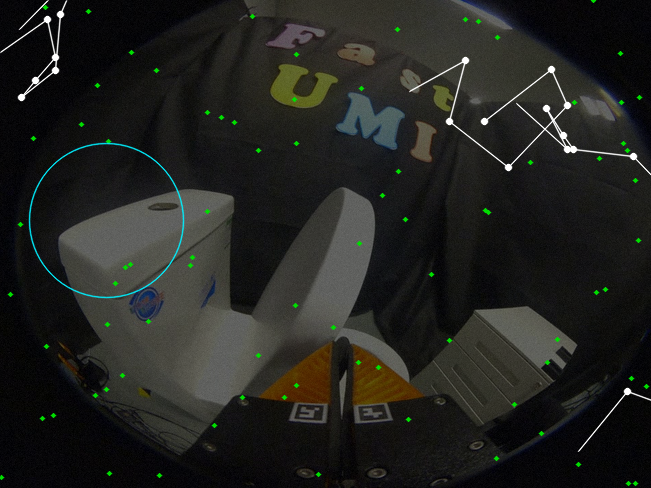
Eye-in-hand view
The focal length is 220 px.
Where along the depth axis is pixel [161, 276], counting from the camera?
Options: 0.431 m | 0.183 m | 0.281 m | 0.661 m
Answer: 0.183 m
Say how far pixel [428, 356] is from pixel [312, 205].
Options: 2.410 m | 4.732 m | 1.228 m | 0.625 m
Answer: 1.228 m
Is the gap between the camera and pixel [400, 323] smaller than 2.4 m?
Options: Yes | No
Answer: Yes
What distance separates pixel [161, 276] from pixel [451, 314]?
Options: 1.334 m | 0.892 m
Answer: 1.334 m
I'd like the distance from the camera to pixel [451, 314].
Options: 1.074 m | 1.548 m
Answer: 1.074 m
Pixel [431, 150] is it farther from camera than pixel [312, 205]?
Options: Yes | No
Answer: Yes
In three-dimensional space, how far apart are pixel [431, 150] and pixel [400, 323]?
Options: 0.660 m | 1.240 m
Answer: 1.240 m
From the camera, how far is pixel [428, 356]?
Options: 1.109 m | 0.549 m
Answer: 1.109 m
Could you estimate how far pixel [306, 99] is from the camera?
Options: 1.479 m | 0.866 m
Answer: 0.866 m
